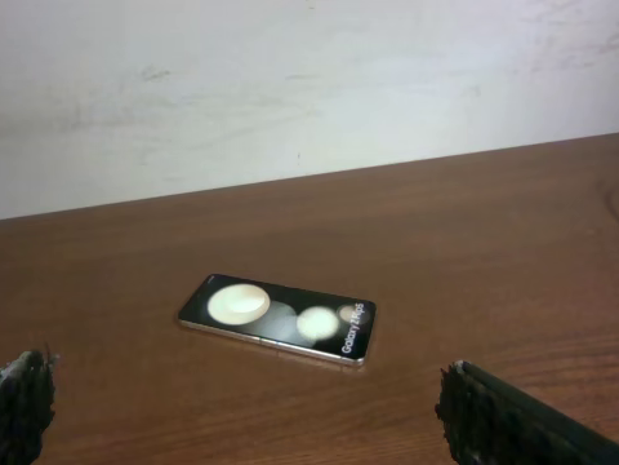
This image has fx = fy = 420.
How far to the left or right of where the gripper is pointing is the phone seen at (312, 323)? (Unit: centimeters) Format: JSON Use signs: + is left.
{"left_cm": -4.8}
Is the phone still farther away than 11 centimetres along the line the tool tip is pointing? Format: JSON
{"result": true}
